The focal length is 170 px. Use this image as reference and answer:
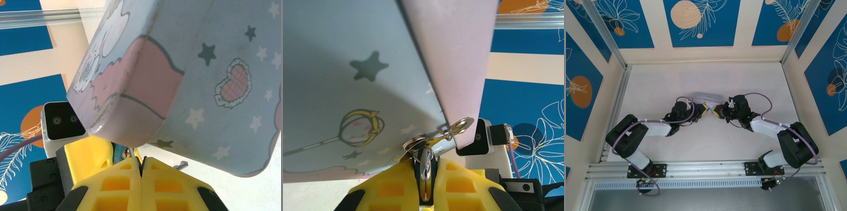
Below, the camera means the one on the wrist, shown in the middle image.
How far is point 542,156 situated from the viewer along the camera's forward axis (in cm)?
58.4

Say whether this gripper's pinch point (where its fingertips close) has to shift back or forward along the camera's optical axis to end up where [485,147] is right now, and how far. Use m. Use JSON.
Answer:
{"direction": "forward", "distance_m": 0.097}

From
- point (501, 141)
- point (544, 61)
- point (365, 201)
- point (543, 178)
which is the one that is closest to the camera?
point (365, 201)

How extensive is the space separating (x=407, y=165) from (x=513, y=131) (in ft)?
2.084

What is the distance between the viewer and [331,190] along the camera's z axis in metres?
0.181

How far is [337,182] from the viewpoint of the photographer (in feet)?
0.617

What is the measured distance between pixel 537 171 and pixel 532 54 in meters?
0.422

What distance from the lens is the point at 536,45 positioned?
645mm

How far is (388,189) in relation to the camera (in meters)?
0.065

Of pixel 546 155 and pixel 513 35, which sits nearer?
pixel 546 155

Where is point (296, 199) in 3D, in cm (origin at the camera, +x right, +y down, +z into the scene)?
(-10.8, 8.1, 14.6)

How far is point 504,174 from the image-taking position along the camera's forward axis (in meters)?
0.180

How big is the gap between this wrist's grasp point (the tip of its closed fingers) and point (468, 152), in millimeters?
118

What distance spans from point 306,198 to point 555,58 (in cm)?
78.8

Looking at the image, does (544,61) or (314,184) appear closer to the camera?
(314,184)

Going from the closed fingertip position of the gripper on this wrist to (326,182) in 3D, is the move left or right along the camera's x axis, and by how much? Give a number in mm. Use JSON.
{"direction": "left", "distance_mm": 101}

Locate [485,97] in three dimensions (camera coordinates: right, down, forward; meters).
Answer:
(0.238, -0.026, 0.666)

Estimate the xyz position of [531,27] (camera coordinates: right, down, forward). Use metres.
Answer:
(0.412, -0.293, 0.654)

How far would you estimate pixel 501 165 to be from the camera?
0.184m

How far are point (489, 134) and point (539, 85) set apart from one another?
0.558m

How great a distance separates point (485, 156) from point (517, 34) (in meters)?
0.650

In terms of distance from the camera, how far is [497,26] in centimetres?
68.9

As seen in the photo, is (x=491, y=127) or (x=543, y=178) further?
(x=543, y=178)

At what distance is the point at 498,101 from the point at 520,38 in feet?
0.866

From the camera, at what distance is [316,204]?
0.544 ft

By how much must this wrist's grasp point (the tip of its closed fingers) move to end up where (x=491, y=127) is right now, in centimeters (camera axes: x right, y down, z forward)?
(7.5, -0.9, 10.3)

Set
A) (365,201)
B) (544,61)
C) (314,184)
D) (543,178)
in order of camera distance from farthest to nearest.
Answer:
(544,61) > (543,178) > (314,184) > (365,201)
